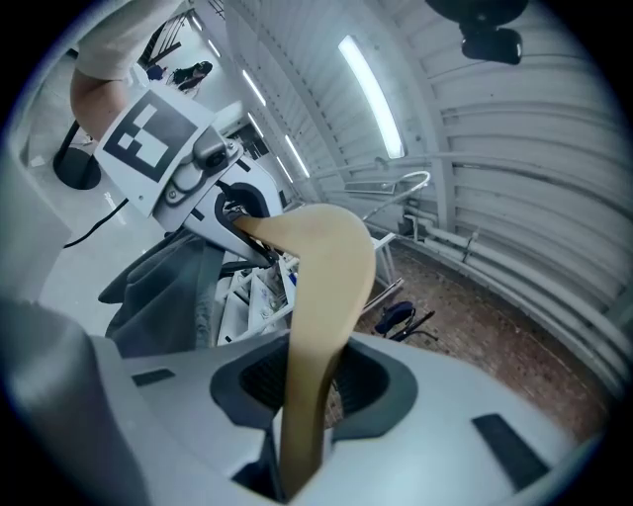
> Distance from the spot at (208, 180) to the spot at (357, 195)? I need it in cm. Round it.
about 253 cm
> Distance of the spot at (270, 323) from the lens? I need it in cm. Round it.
about 106 cm
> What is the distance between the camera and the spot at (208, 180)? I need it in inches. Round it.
about 5 in
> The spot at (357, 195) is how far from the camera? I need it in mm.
about 2362 mm
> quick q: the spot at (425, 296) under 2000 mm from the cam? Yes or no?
yes
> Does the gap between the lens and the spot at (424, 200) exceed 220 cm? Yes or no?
no
